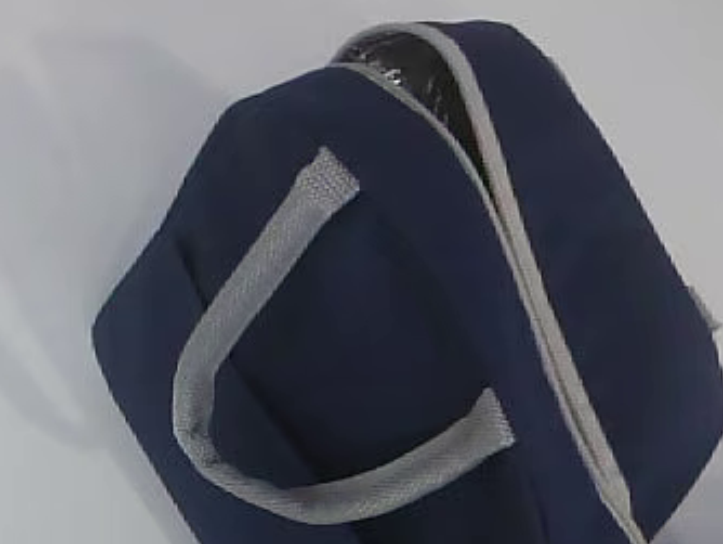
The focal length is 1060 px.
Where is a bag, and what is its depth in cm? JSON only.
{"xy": [414, 380], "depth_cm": 36.7}
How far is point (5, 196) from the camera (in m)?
0.567
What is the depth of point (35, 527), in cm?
50.2
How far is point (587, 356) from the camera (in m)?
0.390
